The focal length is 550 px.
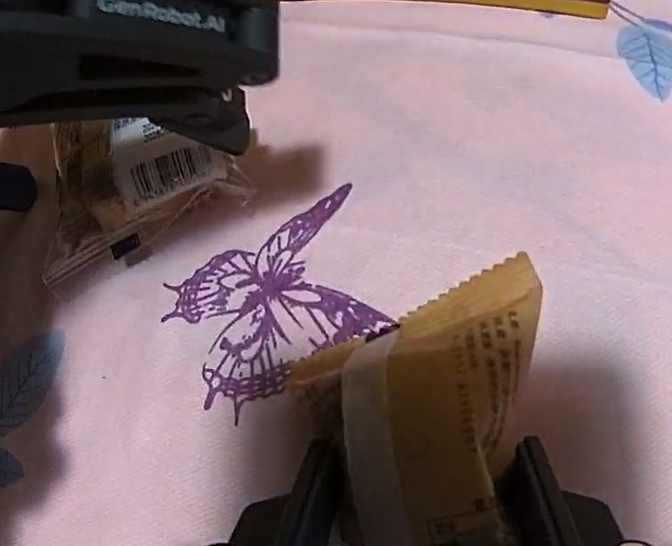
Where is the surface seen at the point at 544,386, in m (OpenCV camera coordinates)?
(0.051, 0.028, 0.127)

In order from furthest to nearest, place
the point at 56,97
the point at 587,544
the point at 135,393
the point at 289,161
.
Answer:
the point at 289,161, the point at 135,393, the point at 56,97, the point at 587,544

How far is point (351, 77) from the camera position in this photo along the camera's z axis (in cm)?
19.6

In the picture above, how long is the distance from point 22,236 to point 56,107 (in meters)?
0.12

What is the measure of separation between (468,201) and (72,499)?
0.15 metres

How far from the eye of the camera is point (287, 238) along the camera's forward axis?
0.545 feet

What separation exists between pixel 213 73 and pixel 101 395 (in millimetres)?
101

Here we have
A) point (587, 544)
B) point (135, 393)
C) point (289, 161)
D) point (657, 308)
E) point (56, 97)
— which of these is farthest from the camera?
point (289, 161)

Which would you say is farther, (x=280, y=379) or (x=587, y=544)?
(x=280, y=379)

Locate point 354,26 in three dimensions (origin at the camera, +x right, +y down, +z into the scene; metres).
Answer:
(0.005, -0.102, 0.212)

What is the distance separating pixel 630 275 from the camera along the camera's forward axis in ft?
0.44

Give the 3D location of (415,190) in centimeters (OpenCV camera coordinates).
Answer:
(2.4, -2.5, 16.5)

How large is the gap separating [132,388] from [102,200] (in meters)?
0.06

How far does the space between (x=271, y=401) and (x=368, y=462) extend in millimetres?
52

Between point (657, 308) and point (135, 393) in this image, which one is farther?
point (135, 393)

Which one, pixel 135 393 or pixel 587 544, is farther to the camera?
pixel 135 393

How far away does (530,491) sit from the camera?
0.09m

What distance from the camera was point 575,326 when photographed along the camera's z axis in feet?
0.43

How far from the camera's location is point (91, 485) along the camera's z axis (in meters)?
0.14

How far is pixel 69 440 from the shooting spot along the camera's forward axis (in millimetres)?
149

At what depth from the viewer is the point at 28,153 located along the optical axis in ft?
0.74

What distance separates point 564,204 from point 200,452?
125mm

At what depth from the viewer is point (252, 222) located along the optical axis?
6.76 inches
